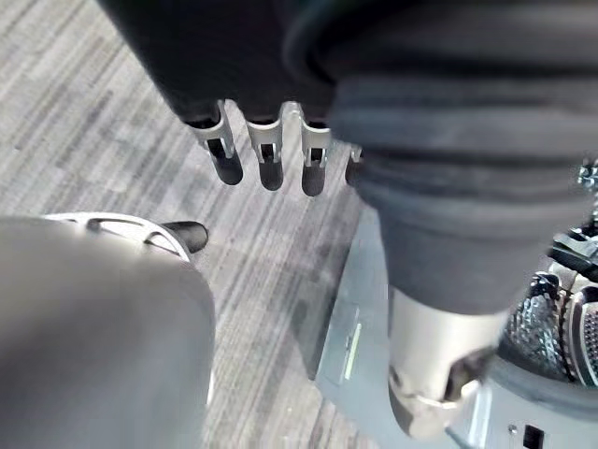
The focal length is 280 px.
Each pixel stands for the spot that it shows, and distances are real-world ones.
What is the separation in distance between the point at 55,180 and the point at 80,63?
241 millimetres

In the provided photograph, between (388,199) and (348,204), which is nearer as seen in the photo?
(388,199)

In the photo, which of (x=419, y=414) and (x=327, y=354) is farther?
(x=327, y=354)

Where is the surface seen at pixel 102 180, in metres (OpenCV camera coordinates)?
(-0.379, -0.099, 0.527)

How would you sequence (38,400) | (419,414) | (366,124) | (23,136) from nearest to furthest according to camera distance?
(366,124) → (419,414) → (38,400) → (23,136)

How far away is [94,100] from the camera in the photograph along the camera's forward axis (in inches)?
21.48

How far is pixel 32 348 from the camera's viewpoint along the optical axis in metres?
0.143

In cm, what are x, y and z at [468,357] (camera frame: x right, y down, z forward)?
(4.2, 3.2, 7.3)

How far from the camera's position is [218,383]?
1.760 feet

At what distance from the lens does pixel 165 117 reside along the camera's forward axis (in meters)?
0.583

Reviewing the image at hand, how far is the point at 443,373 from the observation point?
79mm

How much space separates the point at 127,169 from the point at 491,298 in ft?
2.070

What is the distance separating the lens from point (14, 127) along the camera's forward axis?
49.6 cm

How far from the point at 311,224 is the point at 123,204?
37.6 cm

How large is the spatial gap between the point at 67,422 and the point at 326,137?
0.186 metres

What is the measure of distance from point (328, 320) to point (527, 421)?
41.5cm

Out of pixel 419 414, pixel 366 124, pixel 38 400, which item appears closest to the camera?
pixel 366 124

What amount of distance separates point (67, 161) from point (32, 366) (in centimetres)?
51.9

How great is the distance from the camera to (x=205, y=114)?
9.8 cm

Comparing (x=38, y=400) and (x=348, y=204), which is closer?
(x=38, y=400)

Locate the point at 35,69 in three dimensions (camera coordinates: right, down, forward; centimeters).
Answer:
(-50.8, -30.7, 52.3)

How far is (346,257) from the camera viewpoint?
670 millimetres

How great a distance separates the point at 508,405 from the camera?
0.256 meters
